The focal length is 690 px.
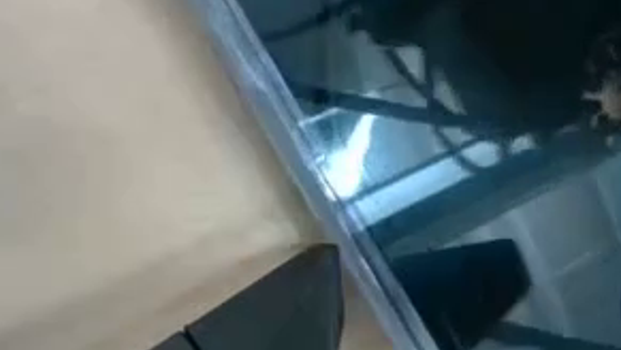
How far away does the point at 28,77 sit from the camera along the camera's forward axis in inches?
3.61

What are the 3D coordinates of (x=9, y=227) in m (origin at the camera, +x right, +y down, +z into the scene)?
(-0.036, 0.006, 0.091)

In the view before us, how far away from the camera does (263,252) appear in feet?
0.336

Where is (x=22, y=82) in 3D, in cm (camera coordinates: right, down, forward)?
(-3.5, -1.1, 9.2)

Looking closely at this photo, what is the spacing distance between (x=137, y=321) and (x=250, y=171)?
25 mm

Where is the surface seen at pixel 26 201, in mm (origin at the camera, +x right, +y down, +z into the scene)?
(-34, 3, 91)

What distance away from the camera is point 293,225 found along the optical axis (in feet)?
0.341

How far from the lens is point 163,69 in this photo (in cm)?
9.7

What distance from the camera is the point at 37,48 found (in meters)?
0.092

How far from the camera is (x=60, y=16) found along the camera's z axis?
0.306 feet

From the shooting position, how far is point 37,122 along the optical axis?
92 mm

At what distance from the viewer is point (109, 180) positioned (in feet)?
0.309

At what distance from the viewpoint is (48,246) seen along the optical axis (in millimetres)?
92

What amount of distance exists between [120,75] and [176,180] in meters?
0.015
